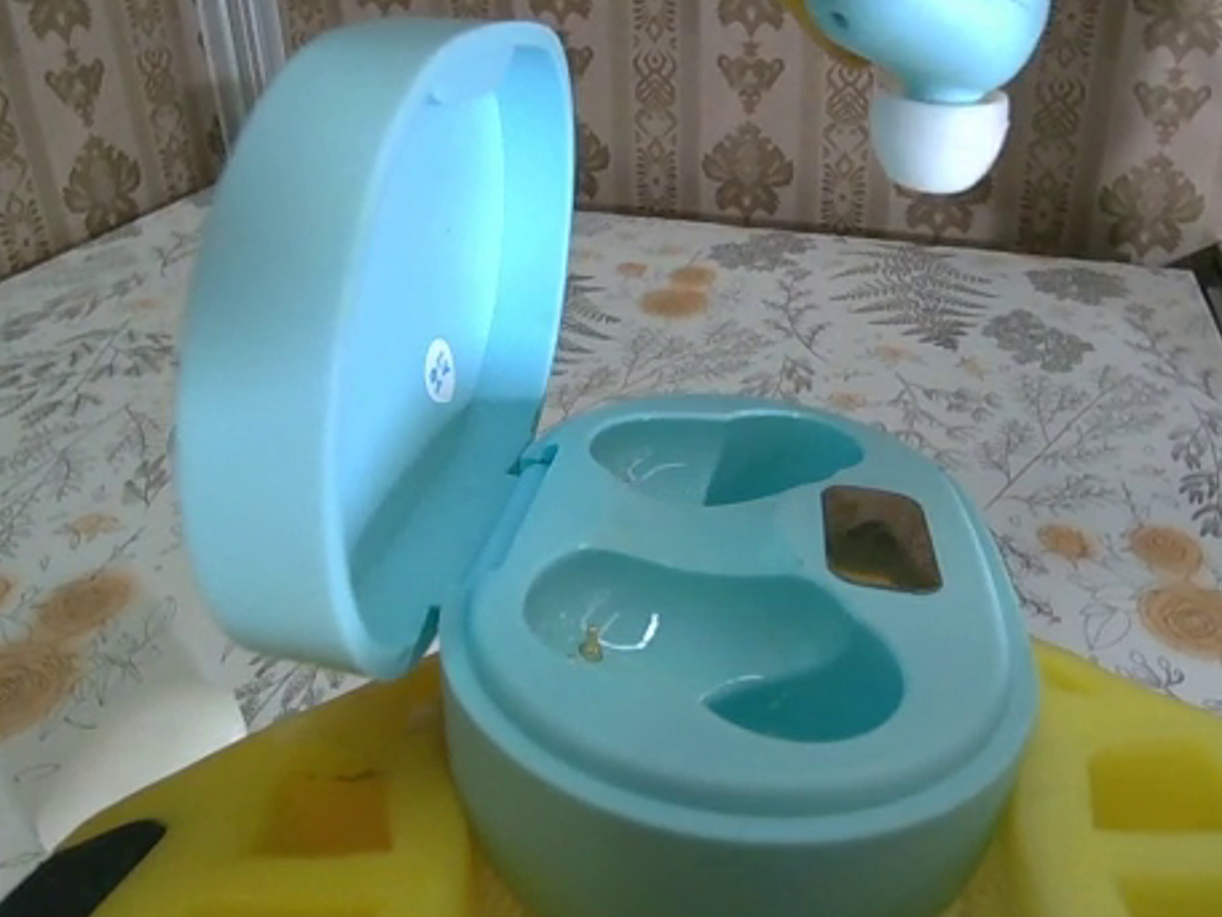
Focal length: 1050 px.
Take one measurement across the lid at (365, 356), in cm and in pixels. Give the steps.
Physical span ≈ 3.8 cm
Opposite edges: (303, 657), (435, 21)
Span in pixels = √((435 - 303)² + (657 - 21)²) = 650 px
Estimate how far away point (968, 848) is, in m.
0.06
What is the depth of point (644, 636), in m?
0.07
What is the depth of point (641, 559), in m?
0.07
